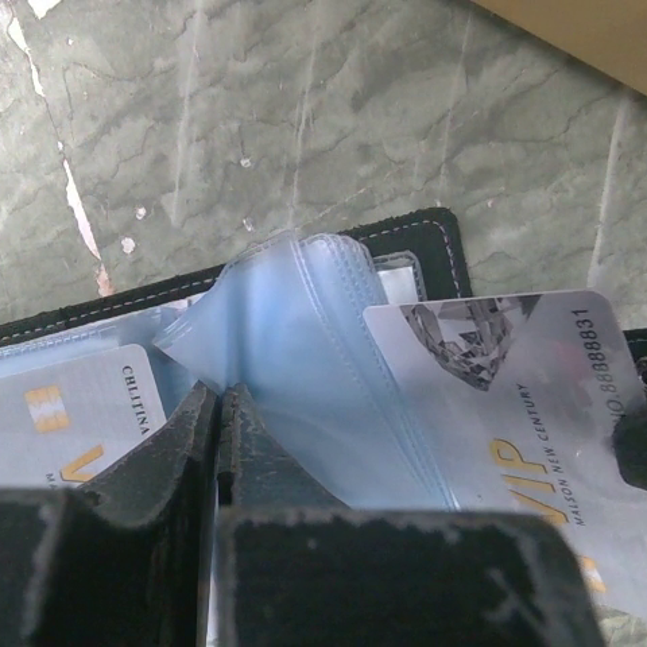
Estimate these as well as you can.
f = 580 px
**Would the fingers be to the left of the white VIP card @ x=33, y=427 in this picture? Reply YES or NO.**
NO

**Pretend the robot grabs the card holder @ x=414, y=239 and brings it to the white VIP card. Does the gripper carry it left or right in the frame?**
left

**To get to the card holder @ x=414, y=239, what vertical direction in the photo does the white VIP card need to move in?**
up

